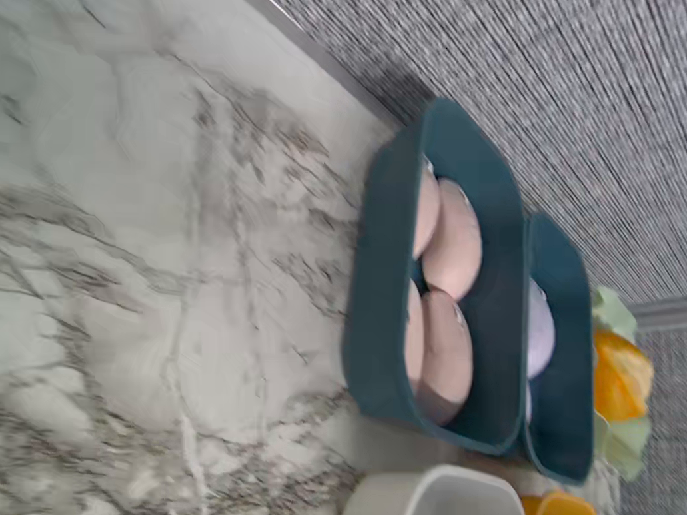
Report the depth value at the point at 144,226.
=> 9.2 inches
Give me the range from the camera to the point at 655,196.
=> 21.4 inches
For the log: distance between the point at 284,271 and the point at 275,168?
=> 2.6 inches
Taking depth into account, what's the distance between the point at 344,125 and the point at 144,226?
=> 7.5 inches
